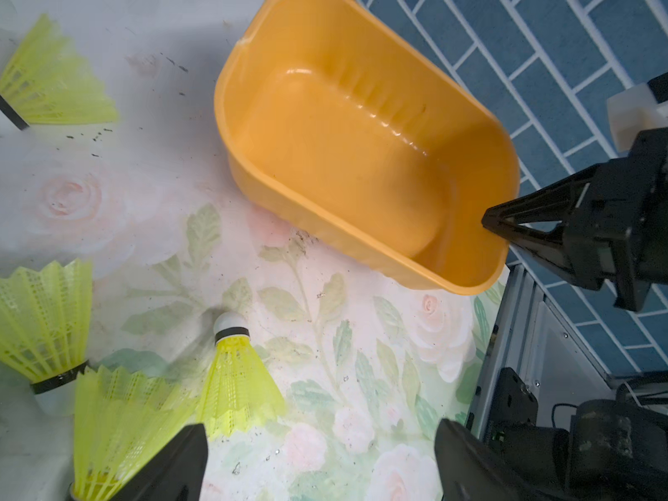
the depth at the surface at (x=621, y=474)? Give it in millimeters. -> 217 millimeters
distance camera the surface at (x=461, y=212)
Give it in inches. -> 11.9 inches
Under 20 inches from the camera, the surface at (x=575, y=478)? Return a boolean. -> true
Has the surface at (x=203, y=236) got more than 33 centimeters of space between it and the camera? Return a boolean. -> false
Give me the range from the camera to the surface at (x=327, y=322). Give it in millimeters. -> 270 millimeters
